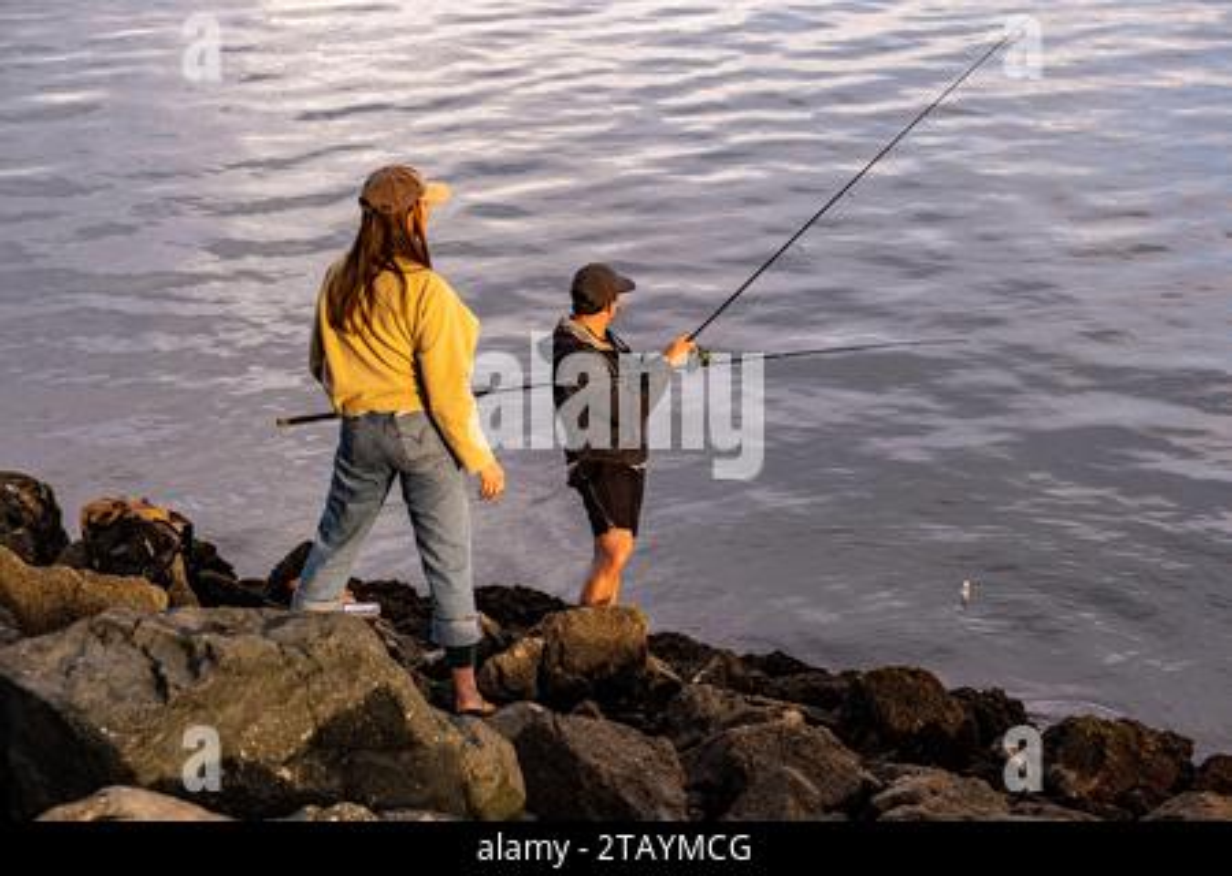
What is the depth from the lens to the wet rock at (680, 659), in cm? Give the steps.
Opposite edges: (657, 632), (709, 672)
Physical size parallel to the image plane ≈ 30.3 cm
Size in pixels = √((709 - 657)² + (672 - 632)²) = 66 px
Focal length ≈ 2000 px
Depth = focal length · physical size / size in pixels = 2000 · 30.3 / 66 = 918.2 cm
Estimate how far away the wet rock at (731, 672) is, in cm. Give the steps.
Opposite edges: (692, 671), (760, 681)
Physical size parallel to the image plane ≈ 29.5 cm
Size in pixels = √((760 - 692)² + (681 - 671)²) = 69 px
Depth = focal length · physical size / size in pixels = 2000 · 29.5 / 69 = 855.1 cm
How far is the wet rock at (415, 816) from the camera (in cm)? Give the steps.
Opposite edges: (378, 814), (458, 816)
Physical size parallel to the image plane ≈ 23.1 cm
Size in pixels = √((458 - 378)² + (816 - 814)²) = 80 px
Depth = focal length · physical size / size in pixels = 2000 · 23.1 / 80 = 577.5 cm
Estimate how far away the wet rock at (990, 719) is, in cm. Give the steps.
Opposite edges: (957, 687), (991, 744)
Physical size parallel to the image plane ≈ 28.4 cm
Size in pixels = √((991 - 957)² + (744 - 687)²) = 66 px
Depth = focal length · physical size / size in pixels = 2000 · 28.4 / 66 = 860.6 cm
